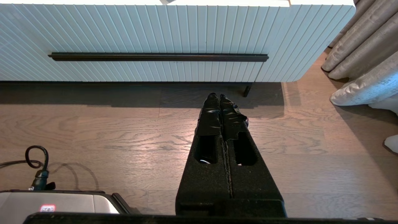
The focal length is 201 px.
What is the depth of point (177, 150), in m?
0.717
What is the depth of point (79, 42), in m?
0.511
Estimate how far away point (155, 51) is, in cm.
54.2
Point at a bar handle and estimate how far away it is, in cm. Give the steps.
Position in the image: (157, 57)
Edge pixels: (48, 56), (268, 57)
Size in the image = √((268 − 48)² + (57 − 56)²) = 220 px
Actual size ≈ 59.7 cm
Distance = focal length × actual size / size in the image = 201 × 59.7 / 220 = 54.5 cm
